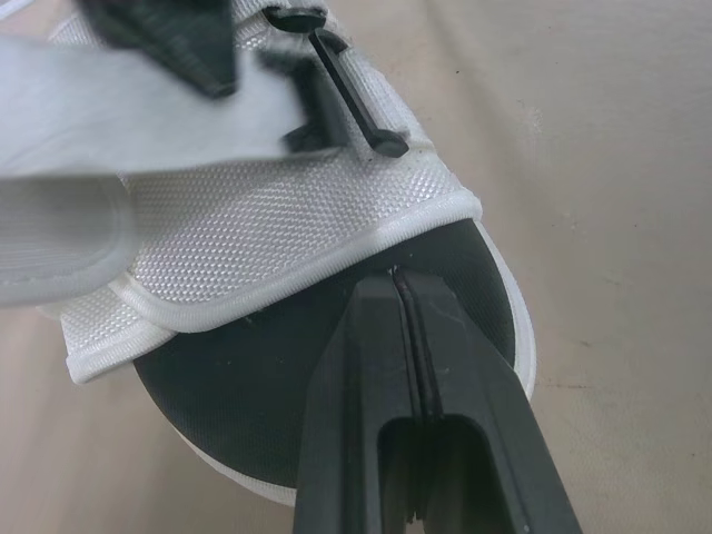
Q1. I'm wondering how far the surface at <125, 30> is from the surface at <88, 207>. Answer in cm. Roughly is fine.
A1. 4 cm.

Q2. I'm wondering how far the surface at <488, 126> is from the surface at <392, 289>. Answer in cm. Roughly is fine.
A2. 9 cm.

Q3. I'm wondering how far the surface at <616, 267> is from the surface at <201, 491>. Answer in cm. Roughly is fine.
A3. 12 cm.

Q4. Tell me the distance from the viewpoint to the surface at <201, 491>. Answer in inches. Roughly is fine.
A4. 4 in.

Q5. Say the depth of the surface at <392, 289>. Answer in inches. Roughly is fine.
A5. 3 in.

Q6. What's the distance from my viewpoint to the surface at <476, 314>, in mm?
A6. 95 mm.

